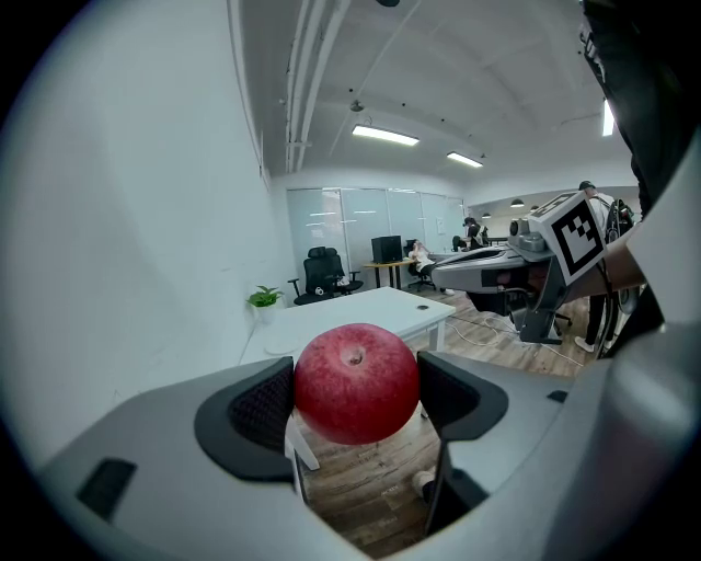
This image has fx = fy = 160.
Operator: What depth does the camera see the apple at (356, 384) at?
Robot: Approx. 0.08 meters.
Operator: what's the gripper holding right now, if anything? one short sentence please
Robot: it's holding a red apple between its two jaws.
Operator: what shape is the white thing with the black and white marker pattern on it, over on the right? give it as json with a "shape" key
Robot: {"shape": "cube"}
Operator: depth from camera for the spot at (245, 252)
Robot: Approx. 0.86 meters.
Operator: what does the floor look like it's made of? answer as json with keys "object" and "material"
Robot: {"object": "floor", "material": "wood or wood-look planks"}
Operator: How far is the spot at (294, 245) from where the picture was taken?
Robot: Approx. 3.11 meters.
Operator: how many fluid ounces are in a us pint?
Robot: 16 fluid ounces
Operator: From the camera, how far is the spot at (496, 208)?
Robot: Approx. 3.82 meters.
